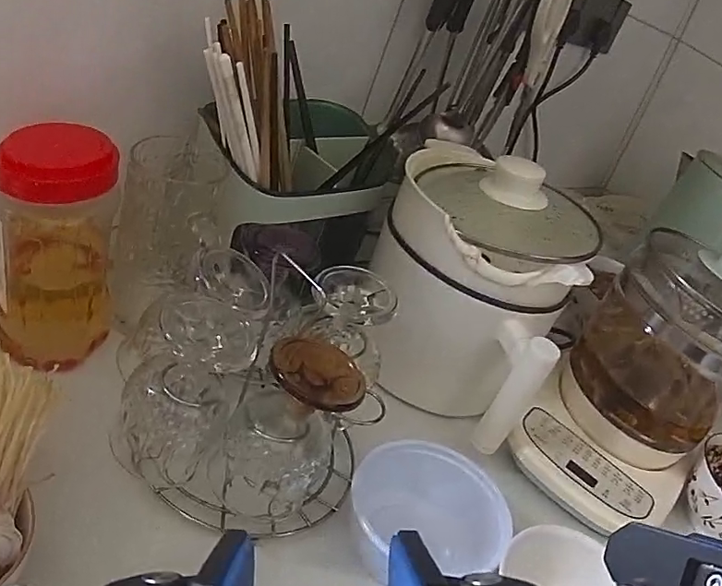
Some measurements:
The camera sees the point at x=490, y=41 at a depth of 626 millimeters.
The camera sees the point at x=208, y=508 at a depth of 444 millimeters.
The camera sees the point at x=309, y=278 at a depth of 482 millimeters.
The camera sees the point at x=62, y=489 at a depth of 419 millimeters.
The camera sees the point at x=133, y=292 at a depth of 553 millimeters.
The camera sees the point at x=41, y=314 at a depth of 478 millimeters.
